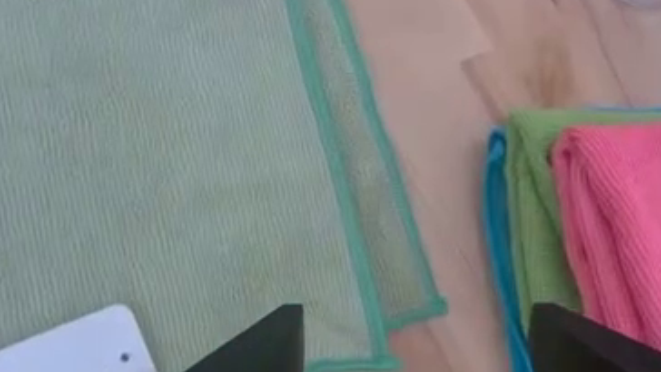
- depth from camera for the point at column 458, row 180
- Roughly 0.258m.
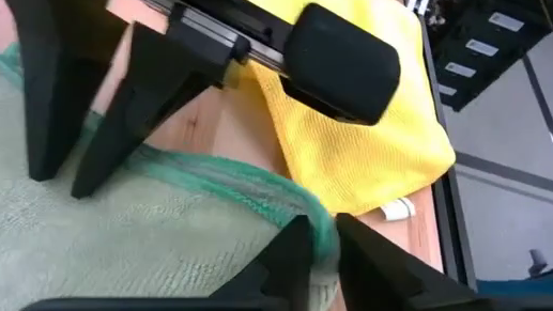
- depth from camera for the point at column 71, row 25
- Roughly 0.122m.
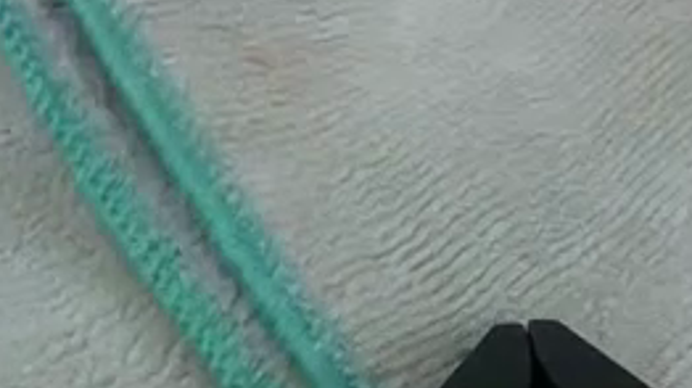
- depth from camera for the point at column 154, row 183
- Roughly 0.122m.
